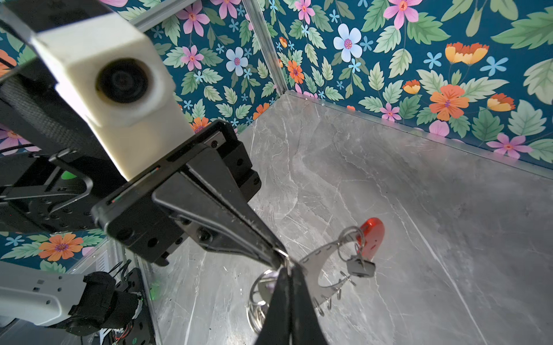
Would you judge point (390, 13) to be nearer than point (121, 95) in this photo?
No

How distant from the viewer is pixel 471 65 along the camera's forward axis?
0.357 meters

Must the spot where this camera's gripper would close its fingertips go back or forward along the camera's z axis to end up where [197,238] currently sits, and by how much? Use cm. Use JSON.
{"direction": "forward", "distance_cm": 4.6}

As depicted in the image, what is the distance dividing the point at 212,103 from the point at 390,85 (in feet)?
1.905

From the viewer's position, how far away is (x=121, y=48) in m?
0.072

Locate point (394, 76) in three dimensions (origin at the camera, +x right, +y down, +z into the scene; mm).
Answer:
(256, -206, 476)

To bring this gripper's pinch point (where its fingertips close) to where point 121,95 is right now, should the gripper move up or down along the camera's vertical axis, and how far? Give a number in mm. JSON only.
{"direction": "up", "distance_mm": 79}

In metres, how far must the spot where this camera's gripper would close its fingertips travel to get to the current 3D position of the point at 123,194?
0.106

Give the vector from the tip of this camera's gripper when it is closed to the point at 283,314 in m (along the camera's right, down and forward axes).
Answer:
(-0.001, -0.004, -0.029)

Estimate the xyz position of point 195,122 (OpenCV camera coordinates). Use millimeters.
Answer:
(-341, -151, 698)

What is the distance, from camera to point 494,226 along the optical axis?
33.2 centimetres

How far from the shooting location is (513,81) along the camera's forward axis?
0.330 metres

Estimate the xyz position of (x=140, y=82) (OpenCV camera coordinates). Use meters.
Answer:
(-0.066, -0.035, 0.086)

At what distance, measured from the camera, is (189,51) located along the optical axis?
603 mm

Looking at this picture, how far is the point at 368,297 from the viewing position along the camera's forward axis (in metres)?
0.332

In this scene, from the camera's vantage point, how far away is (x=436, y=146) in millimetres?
453

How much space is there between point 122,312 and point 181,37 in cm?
67.4

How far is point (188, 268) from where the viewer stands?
1.571 ft

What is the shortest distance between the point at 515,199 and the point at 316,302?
453mm

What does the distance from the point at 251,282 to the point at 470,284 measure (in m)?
0.381

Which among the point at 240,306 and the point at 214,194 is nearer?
the point at 214,194

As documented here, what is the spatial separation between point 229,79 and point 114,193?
0.686m

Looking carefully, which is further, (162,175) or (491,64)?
(491,64)

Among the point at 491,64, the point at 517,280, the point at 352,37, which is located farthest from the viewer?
the point at 352,37

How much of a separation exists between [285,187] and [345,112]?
0.303 m

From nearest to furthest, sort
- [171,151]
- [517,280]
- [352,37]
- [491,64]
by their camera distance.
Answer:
[171,151] < [517,280] < [491,64] < [352,37]

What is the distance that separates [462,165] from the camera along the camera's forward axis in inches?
16.06
